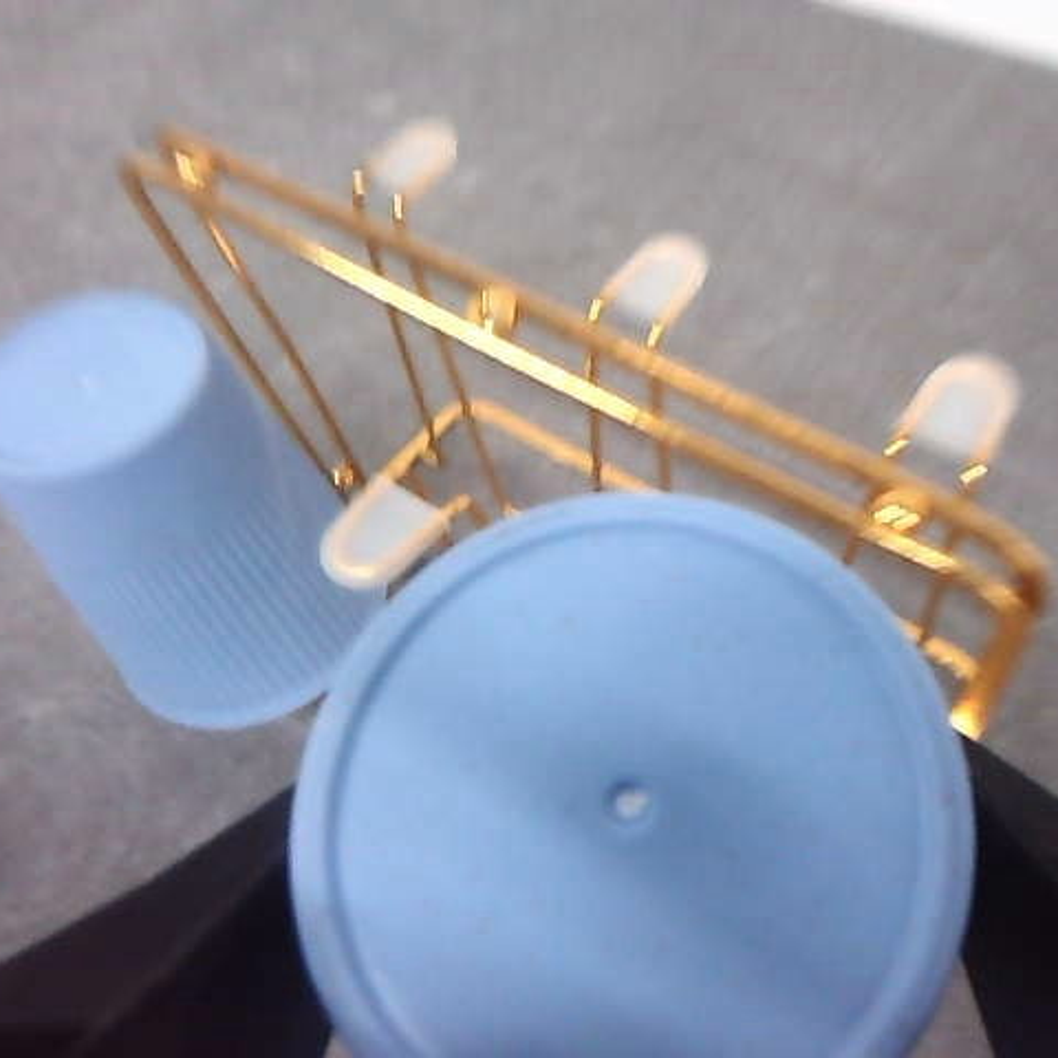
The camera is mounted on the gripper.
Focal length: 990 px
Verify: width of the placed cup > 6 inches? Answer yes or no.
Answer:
no
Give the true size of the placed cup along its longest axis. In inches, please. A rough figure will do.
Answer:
5
